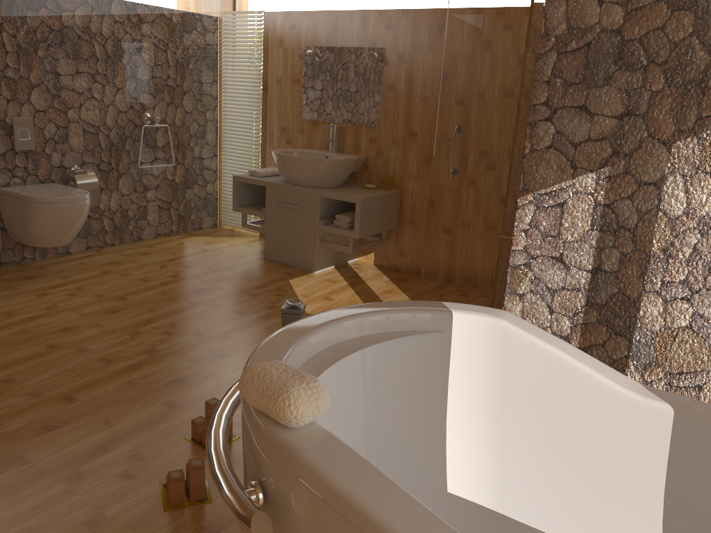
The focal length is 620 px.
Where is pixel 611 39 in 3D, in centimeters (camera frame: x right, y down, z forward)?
(92, -82, 222)

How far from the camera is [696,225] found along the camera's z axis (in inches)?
85.9

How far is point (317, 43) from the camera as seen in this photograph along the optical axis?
4.44 metres

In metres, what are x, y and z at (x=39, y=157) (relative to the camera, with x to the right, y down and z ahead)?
(-2.03, -0.70, 3.94)

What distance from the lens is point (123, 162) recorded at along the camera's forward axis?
446 centimetres

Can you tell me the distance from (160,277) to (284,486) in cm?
317

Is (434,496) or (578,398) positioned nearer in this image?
(578,398)

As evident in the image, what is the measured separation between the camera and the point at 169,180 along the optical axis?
4824mm

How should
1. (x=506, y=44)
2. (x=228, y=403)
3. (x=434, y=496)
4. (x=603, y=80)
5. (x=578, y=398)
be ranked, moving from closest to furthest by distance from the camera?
(x=228, y=403), (x=578, y=398), (x=434, y=496), (x=603, y=80), (x=506, y=44)

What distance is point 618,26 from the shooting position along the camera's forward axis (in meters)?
2.20

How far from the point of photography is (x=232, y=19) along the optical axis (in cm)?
489

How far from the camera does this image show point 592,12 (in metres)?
2.24

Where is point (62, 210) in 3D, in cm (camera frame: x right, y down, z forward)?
(-173, -33, 362)

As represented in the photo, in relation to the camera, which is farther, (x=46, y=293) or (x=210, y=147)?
(x=210, y=147)

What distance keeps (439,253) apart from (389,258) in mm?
1072

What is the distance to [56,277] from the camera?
3784mm

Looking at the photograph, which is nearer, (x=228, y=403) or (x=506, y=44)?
(x=228, y=403)

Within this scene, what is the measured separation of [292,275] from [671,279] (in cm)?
246

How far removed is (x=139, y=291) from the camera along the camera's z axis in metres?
3.65

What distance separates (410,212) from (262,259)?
1.12m

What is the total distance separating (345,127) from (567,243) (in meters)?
2.38

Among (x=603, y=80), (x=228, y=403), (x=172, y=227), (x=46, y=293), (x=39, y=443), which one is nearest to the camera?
(x=228, y=403)

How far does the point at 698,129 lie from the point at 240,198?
3172 mm
